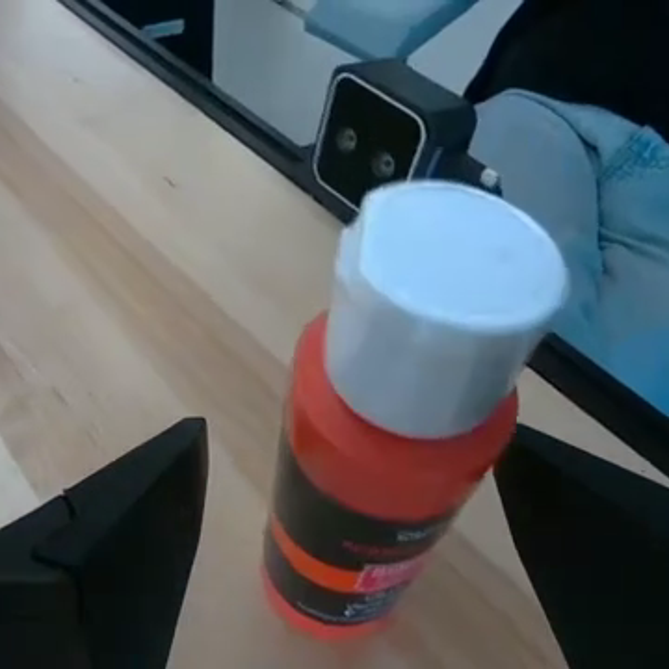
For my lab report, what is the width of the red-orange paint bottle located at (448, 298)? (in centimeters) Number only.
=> 3.1
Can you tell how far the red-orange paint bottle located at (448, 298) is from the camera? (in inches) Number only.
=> 2.6
